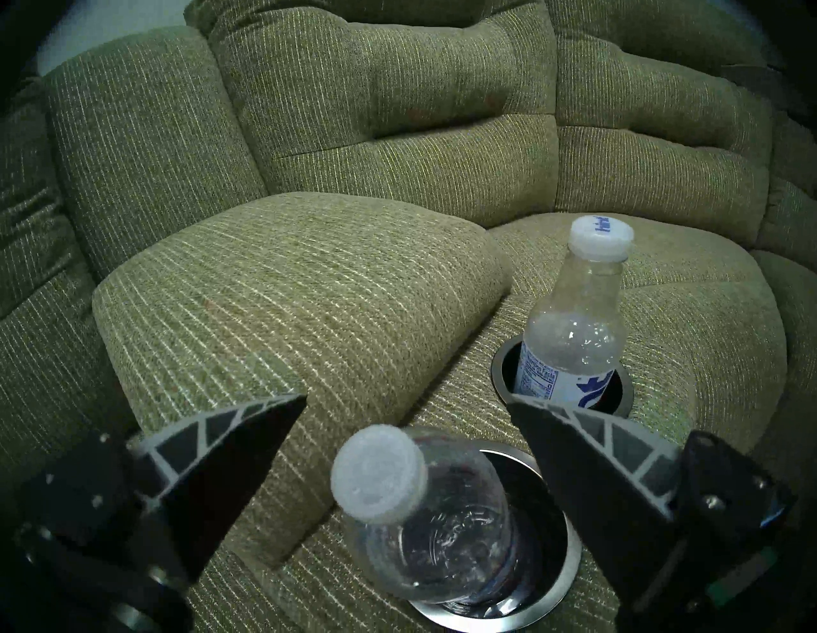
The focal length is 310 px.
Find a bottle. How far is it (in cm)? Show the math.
Location: (574, 339)
Edge pixels: (538, 300), (621, 317)
Apparent size = sqrt((621 - 538)**2 + (317 - 300)**2) = 85 px
Actual size ~ 5.2 cm
Distance = focal length * actual size / apparent size = 310 * 5.2 / 85 = 19.0 cm
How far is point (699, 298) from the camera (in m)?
0.38
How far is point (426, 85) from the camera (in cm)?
49.2
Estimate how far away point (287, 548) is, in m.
0.15
